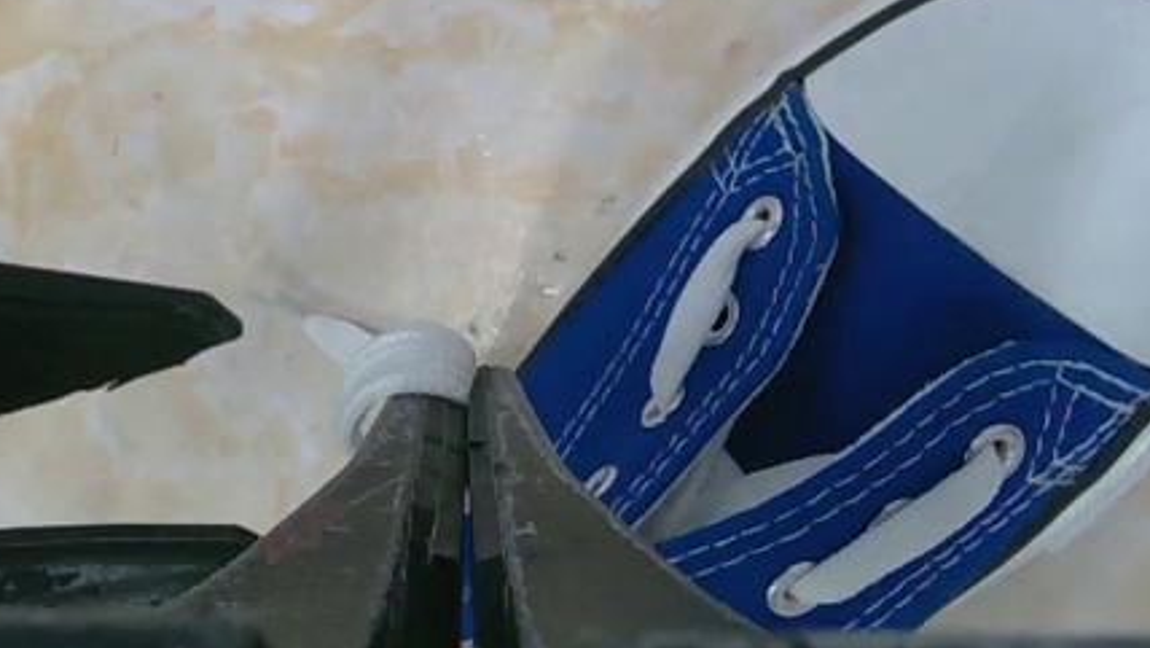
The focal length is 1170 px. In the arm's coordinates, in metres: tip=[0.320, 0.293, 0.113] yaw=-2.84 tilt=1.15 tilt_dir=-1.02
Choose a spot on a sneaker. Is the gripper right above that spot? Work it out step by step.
Sneaker: pixel (968, 275)
Going straight down, the gripper lands at: (624, 411)
Offset right in the image ≈ 0.056 m
Offset up in the image ≈ 0.018 m
Image right, in the arm's axes = (cos(yaw), sin(yaw)) = (cos(-2.84), sin(-2.84)) = (-0.955, -0.297)
Image up, in the arm's axes = (-sin(yaw), cos(yaw)) = (0.297, -0.955)
Move = offset right × image right + offset up × image up = 0.056 × (-0.955, -0.297) + 0.018 × (0.297, -0.955) = (-0.048, -0.034) m
New position = tip + move = (0.320, 0.293) + (-0.048, -0.034) = (0.272, 0.259) m
Distance to move = √((-0.048)² + (-0.034)²) = 0.059 m
Lined up (within 0.02 m)? 0.059 ≥ 0.02, so no
